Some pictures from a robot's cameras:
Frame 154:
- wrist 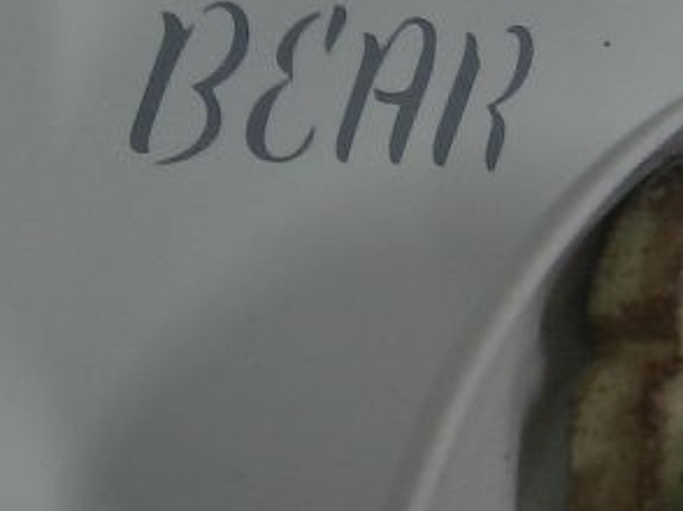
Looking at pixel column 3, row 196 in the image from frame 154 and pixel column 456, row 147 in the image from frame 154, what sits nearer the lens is pixel column 3, row 196 in the image from frame 154.
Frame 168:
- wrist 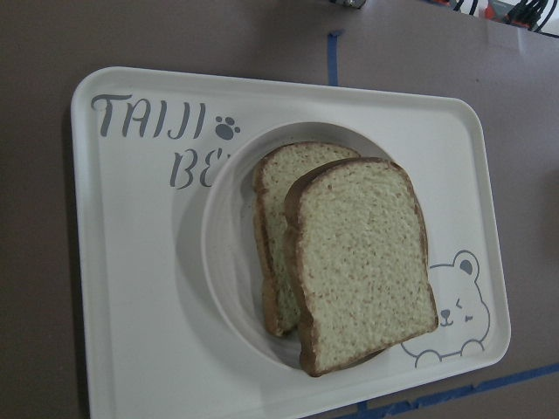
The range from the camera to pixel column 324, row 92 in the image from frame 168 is 36.5 cm.
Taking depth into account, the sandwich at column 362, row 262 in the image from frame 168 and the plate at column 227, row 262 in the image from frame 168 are 10.1 cm apart.
